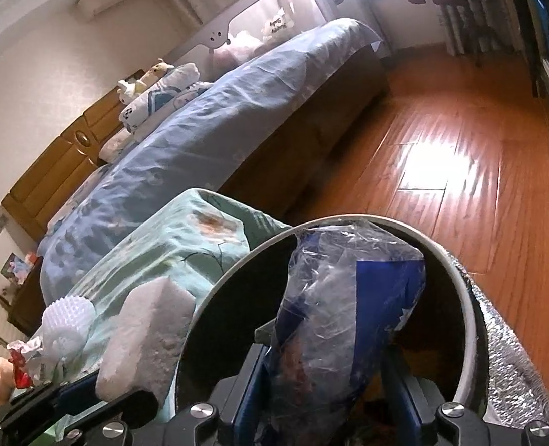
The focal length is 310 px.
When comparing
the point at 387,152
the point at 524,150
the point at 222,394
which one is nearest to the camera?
the point at 222,394

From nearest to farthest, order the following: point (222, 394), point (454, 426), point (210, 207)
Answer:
1. point (454, 426)
2. point (222, 394)
3. point (210, 207)

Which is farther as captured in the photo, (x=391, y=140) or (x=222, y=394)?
(x=391, y=140)

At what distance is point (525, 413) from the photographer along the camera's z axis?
206 mm

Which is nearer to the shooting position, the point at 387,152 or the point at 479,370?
the point at 479,370

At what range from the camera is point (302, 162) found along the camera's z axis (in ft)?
3.629

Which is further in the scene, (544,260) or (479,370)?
(544,260)

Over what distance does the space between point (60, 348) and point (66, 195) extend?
235.1 cm

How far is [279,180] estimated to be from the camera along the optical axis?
1.028 metres

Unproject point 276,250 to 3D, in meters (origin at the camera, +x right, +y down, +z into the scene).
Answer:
(0.001, 0.022, 0.242)

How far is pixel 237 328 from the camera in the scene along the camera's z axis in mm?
240

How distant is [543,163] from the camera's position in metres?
0.670

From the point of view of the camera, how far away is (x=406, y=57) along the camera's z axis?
1.950 metres

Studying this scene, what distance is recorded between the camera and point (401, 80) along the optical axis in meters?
1.624

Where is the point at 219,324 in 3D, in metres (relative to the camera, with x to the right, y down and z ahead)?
(-0.045, 0.079, 0.234)

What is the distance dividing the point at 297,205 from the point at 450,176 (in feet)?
1.816

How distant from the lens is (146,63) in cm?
260.7

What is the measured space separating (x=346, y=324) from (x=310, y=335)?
0.012 metres

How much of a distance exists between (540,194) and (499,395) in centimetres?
65.7

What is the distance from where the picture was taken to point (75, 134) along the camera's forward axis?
216.0cm

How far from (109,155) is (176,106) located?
3.043 ft

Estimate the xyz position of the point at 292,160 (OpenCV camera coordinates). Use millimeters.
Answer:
(57, -219, 1065)
